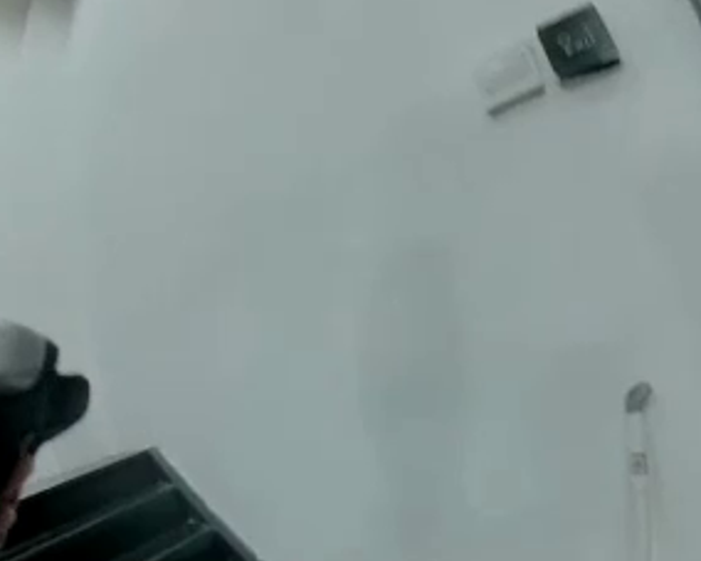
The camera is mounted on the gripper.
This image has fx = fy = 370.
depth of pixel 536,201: 448 mm
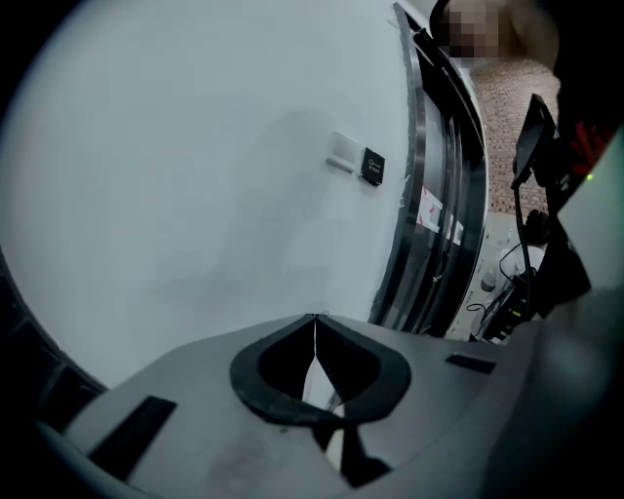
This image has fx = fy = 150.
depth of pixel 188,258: 244 mm
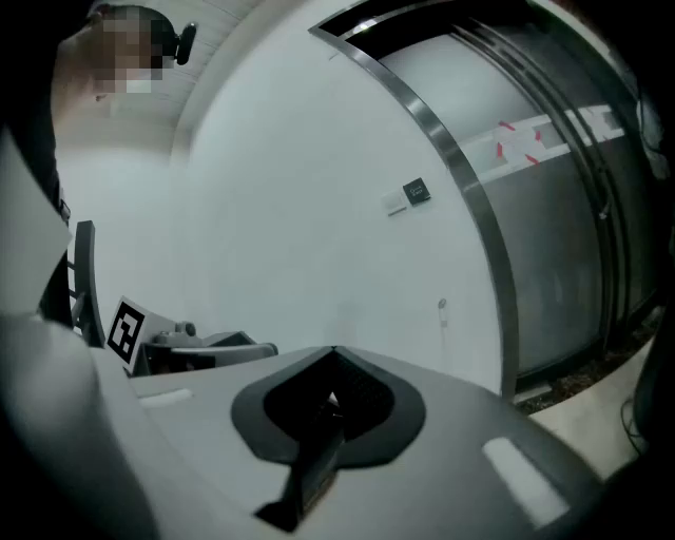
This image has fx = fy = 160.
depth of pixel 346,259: 751 mm
